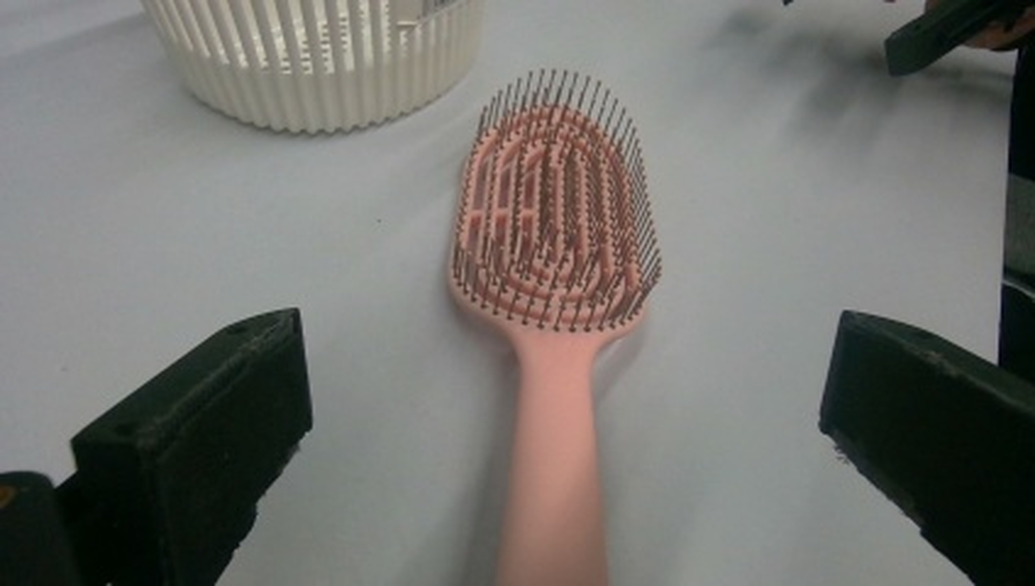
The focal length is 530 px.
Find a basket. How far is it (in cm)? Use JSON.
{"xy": [311, 67], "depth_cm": 20.3}
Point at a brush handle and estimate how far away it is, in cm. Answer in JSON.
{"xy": [550, 545], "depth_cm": 12.1}
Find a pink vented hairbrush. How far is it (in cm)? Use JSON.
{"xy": [555, 262], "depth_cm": 18.9}
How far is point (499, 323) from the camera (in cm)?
16.4
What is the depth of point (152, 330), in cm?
16.8
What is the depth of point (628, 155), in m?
0.255
